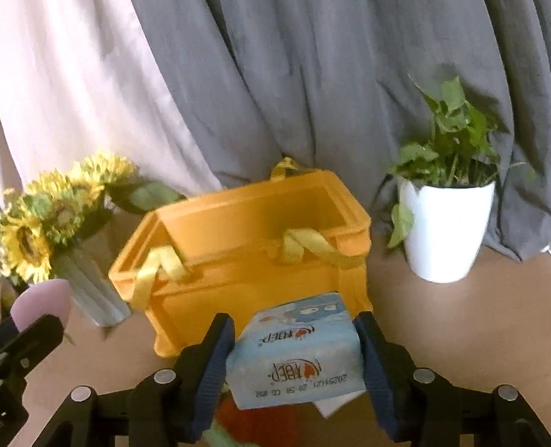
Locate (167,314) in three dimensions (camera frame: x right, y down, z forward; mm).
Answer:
(-128, 105, 322)

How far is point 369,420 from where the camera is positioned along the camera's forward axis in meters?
0.230

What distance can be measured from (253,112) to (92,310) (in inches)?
15.74

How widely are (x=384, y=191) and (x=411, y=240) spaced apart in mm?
138

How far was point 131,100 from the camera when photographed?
0.406m

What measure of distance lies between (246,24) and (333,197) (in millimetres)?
274

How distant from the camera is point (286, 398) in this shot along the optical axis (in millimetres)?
90

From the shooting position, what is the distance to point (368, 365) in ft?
0.280

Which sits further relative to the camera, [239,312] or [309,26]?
[309,26]

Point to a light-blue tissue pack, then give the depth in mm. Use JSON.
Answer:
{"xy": [296, 364], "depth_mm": 91}

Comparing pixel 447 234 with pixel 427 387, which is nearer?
pixel 427 387

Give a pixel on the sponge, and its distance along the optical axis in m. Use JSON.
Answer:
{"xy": [39, 301], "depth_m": 0.125}

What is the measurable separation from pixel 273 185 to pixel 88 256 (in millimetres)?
290

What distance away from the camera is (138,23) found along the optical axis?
1.310ft

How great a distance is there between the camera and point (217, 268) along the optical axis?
0.289 metres

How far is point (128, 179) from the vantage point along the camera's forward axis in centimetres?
44.1

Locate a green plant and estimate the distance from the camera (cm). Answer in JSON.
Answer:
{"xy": [456, 136], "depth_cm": 27.9}

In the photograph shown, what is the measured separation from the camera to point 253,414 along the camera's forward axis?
206 millimetres

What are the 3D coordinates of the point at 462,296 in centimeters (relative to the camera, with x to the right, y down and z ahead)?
(25.1, 9.7, 33.8)
